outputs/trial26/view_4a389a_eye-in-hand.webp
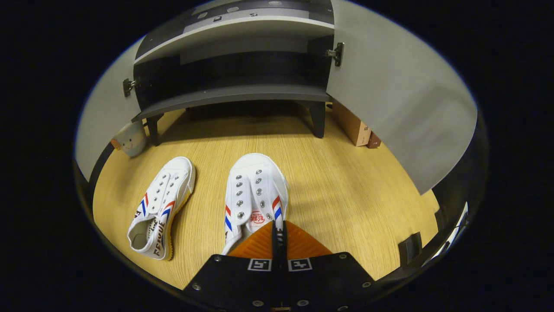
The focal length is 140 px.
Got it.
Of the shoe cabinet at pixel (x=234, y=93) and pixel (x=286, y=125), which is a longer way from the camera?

Pixel (x=286, y=125)

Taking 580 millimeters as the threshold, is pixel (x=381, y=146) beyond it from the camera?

No

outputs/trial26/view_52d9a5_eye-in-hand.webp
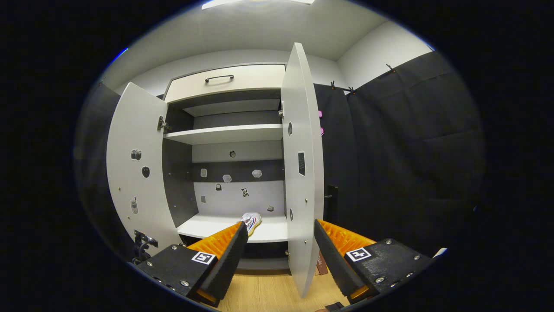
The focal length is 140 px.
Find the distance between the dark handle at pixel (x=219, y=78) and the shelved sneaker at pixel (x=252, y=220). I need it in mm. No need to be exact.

688 millimeters

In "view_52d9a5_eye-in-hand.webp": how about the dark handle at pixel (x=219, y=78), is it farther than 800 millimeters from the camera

No

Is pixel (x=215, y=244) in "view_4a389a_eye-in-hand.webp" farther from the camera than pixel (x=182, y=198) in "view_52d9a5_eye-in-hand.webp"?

No

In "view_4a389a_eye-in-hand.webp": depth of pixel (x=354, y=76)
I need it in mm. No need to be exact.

144 millimeters

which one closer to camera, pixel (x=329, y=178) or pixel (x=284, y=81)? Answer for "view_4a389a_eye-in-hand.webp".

Pixel (x=329, y=178)

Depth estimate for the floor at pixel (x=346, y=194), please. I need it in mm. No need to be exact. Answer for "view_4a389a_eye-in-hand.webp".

211 millimeters

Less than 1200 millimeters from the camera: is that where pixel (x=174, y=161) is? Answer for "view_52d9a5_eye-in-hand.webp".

Yes

